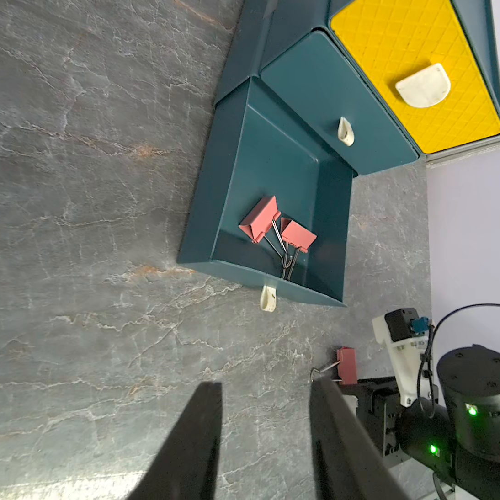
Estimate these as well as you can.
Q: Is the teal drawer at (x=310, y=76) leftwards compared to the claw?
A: No.
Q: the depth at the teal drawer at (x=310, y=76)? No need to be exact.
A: Roughly 27 cm.
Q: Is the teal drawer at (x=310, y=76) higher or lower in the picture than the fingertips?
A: Higher.
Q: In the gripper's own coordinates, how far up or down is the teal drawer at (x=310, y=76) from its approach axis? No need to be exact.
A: 7 cm up.
